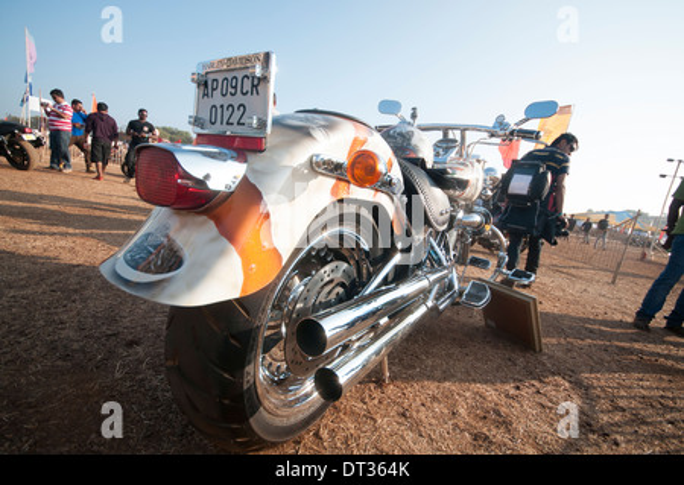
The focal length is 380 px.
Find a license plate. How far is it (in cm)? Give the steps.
Location: (234, 95)
Edge pixels: (196, 133), (274, 57)
Span in the image = √((274 − 196)² + (133 − 57)²) = 109 px
Physical span ≈ 24.2 cm
Distance from the camera = focal length × physical span ÷ span in the image = 380 × 24.2 ÷ 109 = 84.4 cm
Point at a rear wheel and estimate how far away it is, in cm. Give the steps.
Location: (257, 342)
Edge pixels: (199, 427), (367, 215)
Span in the image = √((367 − 199)² + (427 − 215)²) = 270 px
Physical span ≈ 59.4 cm
Distance from the camera = focal length × physical span ÷ span in the image = 380 × 59.4 ÷ 270 = 83.6 cm
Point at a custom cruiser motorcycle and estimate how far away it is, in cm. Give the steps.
Location: (286, 254)
Edge pixels: (231, 446), (326, 111)
Span in the image = √((326 − 231)² + (446 − 111)²) = 348 px
Physical span ≈ 76.6 cm
Distance from the camera = focal length × physical span ÷ span in the image = 380 × 76.6 ÷ 348 = 83.6 cm
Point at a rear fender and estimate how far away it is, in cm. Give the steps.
Location: (250, 219)
Edge pixels: (131, 292), (380, 137)
Span in the image = √((380 − 131)² + (292 − 137)²) = 293 px
Physical span ≈ 58.4 cm
Distance from the camera = focal length × physical span ÷ span in the image = 380 × 58.4 ÷ 293 = 75.7 cm
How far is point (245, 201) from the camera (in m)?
0.753
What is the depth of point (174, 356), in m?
0.825
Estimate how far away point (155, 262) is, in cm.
73.1
